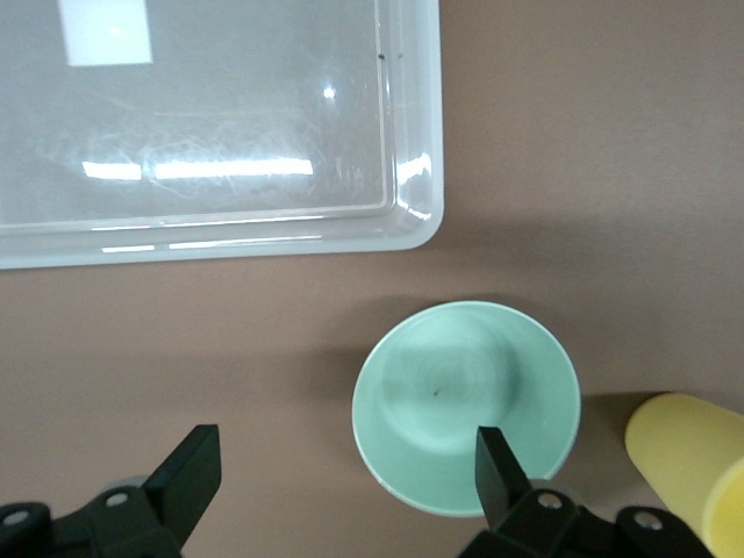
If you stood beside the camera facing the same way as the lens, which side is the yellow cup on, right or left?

Right

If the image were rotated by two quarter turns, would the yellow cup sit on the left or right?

Left

